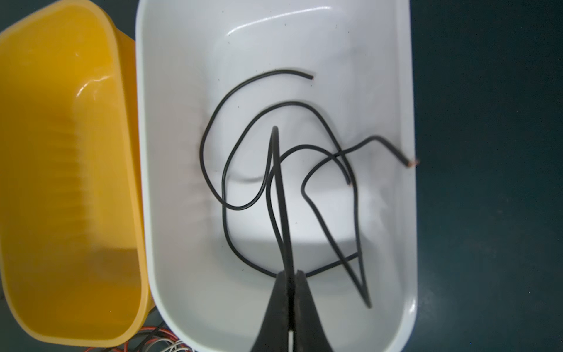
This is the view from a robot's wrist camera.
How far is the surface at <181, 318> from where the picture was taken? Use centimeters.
Approximately 13.5 cm
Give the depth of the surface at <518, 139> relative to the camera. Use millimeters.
Approximately 139 mm
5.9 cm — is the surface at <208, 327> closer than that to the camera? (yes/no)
No
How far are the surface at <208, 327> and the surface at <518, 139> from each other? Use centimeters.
Approximately 24.9 cm
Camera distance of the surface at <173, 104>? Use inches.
Approximately 6.1 in
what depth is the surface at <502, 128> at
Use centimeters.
Approximately 14.1 cm
